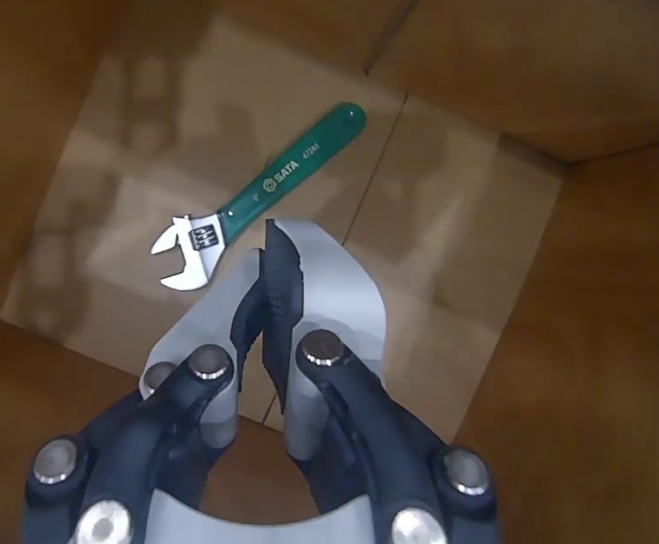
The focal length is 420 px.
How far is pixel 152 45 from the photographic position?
0.741ft

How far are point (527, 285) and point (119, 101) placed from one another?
0.28 meters

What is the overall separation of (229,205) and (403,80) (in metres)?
0.13

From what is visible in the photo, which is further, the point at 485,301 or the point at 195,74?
the point at 485,301

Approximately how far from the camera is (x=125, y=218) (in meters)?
0.23

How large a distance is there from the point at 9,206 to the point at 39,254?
0.04 m

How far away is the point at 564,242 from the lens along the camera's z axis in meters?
0.27

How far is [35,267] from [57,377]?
7.0cm

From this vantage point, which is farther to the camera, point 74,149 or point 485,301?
point 485,301

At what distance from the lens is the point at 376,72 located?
244 millimetres

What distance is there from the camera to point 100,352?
233mm

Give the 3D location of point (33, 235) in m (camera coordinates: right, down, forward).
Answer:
(-0.176, -0.021, 0.222)

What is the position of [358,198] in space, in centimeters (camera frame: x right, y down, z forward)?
(1.6, -4.5, 25.6)

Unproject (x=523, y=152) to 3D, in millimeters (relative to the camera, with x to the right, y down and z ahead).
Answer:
(123, -77, 275)

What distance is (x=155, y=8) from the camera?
22.4 centimetres

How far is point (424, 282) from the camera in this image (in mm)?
270

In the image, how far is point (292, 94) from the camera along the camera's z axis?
243 mm

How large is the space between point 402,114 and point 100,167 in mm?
186

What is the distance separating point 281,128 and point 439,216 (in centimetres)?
11.2

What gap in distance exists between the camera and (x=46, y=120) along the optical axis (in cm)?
19.5
